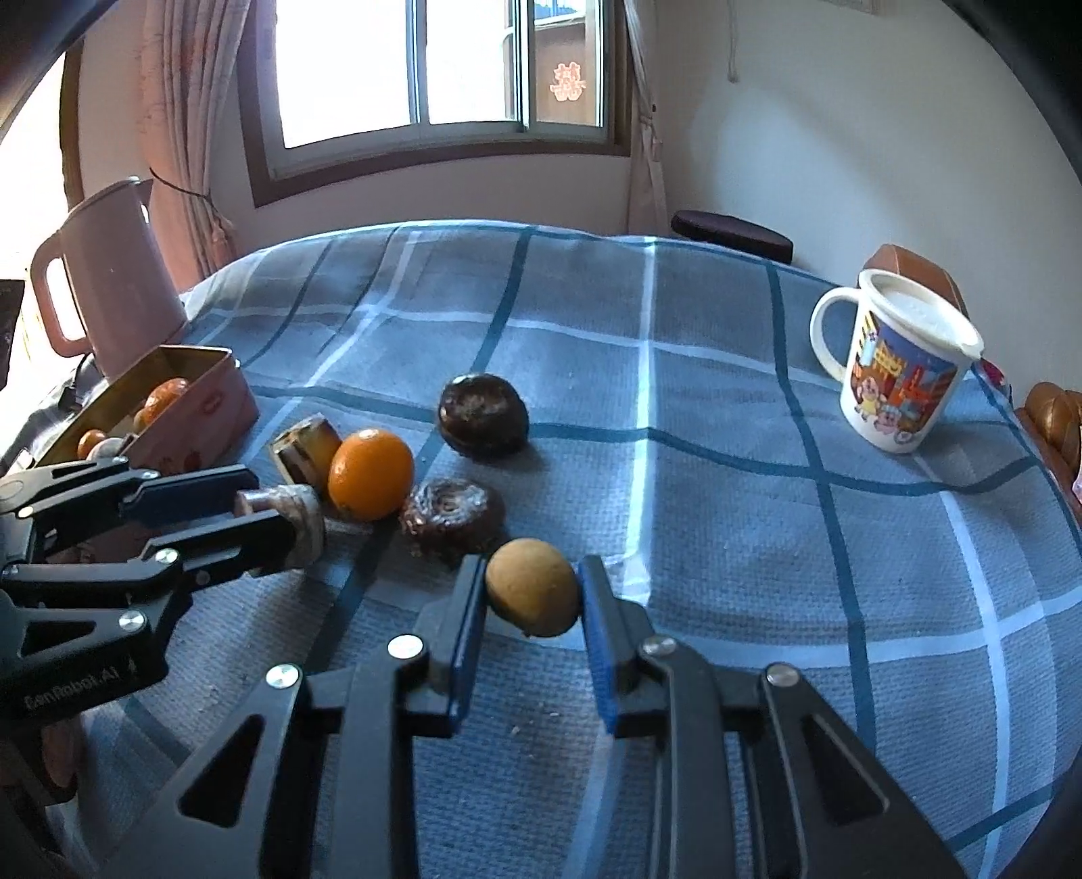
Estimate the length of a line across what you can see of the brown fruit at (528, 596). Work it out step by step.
Actual span ≈ 2.3 cm
Endpoints: (511, 622), (559, 551)
Span in the image = √((559 - 511)² + (622 - 551)²) = 86 px
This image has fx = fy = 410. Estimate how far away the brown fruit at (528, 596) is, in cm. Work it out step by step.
Depth = focal length · actual span / span in the image = 410 · 2.3 / 86 = 11.0 cm
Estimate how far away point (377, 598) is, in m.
0.143
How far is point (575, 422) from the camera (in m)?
0.209
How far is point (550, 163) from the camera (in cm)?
146.8
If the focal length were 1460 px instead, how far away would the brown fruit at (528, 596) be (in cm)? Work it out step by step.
Depth = focal length · actual span / span in the image = 1460 · 2.3 / 86 = 39.0 cm
